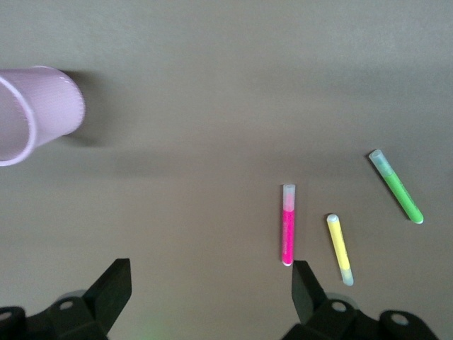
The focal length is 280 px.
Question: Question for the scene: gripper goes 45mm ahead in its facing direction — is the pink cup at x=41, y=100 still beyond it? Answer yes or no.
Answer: yes

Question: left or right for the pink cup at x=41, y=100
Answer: left

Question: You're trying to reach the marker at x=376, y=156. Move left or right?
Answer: right

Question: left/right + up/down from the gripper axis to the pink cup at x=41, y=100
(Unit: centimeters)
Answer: 16.2cm to the left, 12.1cm up

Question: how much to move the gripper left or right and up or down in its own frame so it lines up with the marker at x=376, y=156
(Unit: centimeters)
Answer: 19.8cm to the right, 6.7cm up

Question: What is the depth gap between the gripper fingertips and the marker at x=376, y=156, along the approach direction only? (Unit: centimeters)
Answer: 18.7cm

